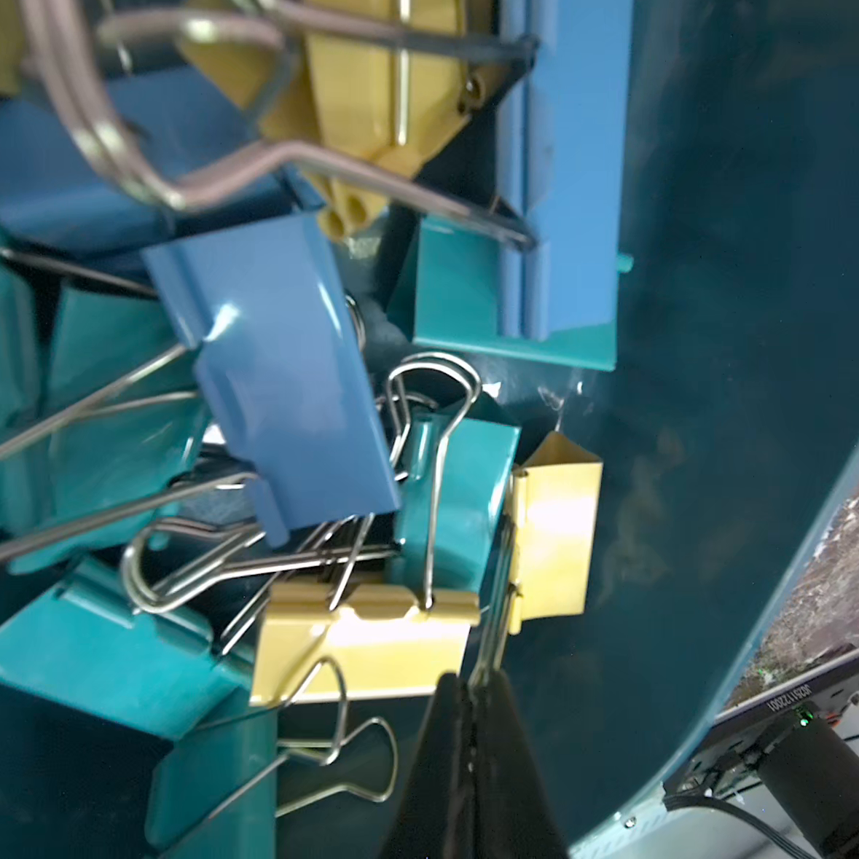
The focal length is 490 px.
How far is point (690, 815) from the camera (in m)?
0.40
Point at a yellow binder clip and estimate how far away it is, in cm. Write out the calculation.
Pixel: (558, 478)
Endpoints: (539, 617), (563, 436)
Span in the image = √((563 - 539)² + (617 - 436)²) = 183 px
Actual span ≈ 5.1 cm
Distance = focal length × actual span / span in the image = 490 × 5.1 / 183 = 13.7 cm
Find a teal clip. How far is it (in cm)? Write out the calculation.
Pixel: (116, 663)
Endpoints: (18, 611), (247, 689)
Span in the image = √((247 - 18)² + (689 - 611)²) = 242 px
Actual span ≈ 4.9 cm
Distance = focal length × actual span / span in the image = 490 × 4.9 / 242 = 9.9 cm
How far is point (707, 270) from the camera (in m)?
0.10
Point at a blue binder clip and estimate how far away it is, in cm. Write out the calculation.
Pixel: (248, 283)
Endpoints: (229, 229), (318, 522)
Span in the image = √((318 - 229)² + (522 - 229)²) = 306 px
Actual span ≈ 5.0 cm
Distance = focal length × actual span / span in the image = 490 × 5.0 / 306 = 8.0 cm
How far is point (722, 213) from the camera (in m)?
0.10
